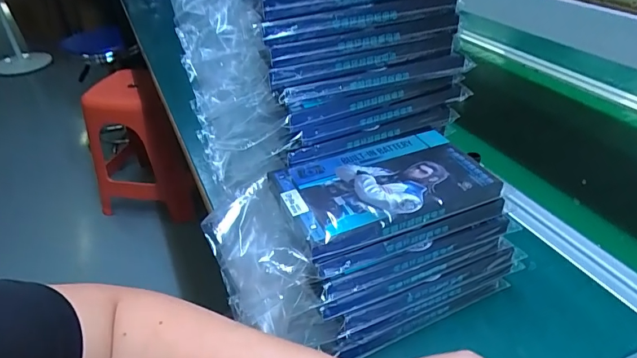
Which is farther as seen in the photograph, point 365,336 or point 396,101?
point 396,101

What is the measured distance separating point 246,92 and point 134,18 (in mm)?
1555

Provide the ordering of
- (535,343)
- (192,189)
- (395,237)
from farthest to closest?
(192,189) → (535,343) → (395,237)

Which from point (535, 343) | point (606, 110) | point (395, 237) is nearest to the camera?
point (395, 237)

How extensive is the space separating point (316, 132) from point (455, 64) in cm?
14.1

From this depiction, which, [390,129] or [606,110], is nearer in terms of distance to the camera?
[390,129]

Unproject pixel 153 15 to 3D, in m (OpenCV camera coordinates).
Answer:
(-0.579, -0.573, 1.486)

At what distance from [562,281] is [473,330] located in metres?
0.113

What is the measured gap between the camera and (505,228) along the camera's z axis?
0.351 m

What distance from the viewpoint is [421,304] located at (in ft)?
1.138

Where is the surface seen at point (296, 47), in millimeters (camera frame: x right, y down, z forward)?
(-17, -100, 321)

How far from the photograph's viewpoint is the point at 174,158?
145.8 cm

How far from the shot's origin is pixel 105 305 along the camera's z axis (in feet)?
0.952

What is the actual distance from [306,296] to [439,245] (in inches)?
4.44

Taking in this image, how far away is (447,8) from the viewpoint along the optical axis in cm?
34.9

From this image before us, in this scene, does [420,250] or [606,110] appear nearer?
[420,250]

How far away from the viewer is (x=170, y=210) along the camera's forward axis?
64.05 inches

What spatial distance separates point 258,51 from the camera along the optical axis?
33.5cm

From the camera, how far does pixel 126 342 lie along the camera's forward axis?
10.91 inches

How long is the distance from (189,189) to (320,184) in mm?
1265

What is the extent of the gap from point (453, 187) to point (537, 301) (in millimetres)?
143

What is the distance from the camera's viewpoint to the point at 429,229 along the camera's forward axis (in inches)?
12.64

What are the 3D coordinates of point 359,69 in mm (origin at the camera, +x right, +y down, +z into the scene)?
(34, -90, 348)
